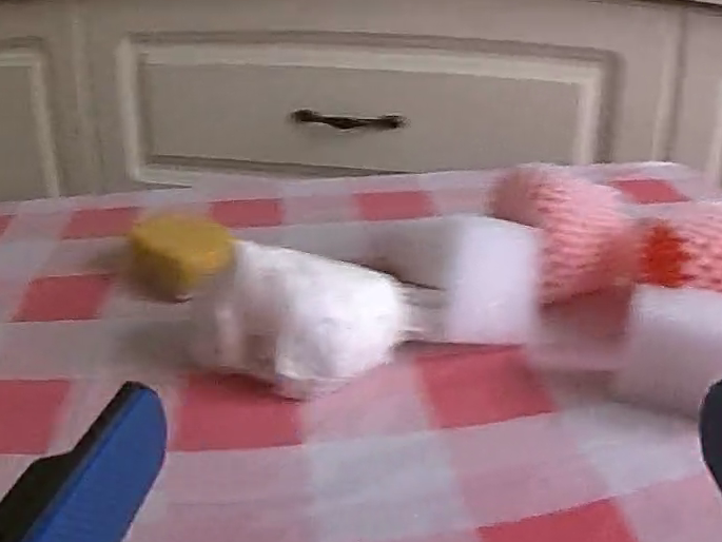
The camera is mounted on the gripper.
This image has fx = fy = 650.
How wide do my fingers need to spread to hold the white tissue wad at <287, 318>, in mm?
64 millimetres
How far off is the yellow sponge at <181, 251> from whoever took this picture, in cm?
35.0 centimetres
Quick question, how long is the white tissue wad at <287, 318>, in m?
0.092 metres
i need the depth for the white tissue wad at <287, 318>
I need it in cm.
26.0 centimetres
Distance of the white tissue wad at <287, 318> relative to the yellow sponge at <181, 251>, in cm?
12.5 centimetres
